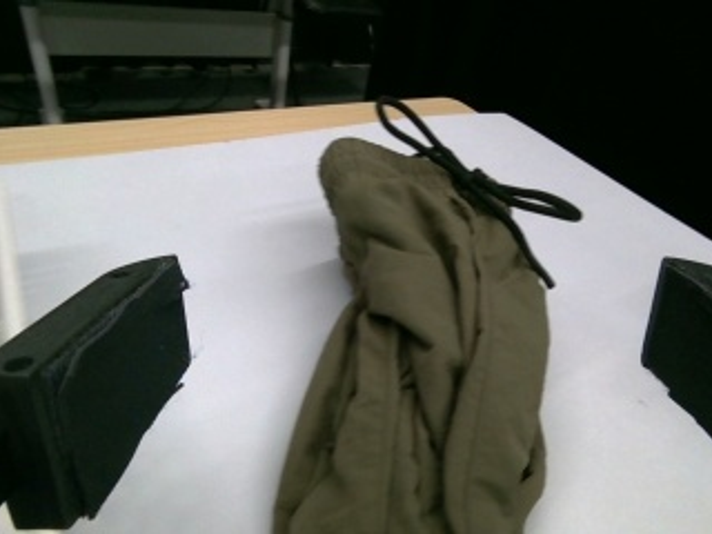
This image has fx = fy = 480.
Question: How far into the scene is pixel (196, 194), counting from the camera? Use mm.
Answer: 376 mm or so.

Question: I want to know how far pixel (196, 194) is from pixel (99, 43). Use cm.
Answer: ~137.8 cm

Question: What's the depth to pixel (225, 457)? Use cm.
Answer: 22.6 cm, roughly.

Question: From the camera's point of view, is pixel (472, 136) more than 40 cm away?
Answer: Yes

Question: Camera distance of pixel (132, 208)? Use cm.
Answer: 34.9 cm, roughly.

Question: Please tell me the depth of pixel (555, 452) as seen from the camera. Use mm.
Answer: 259 mm, roughly.

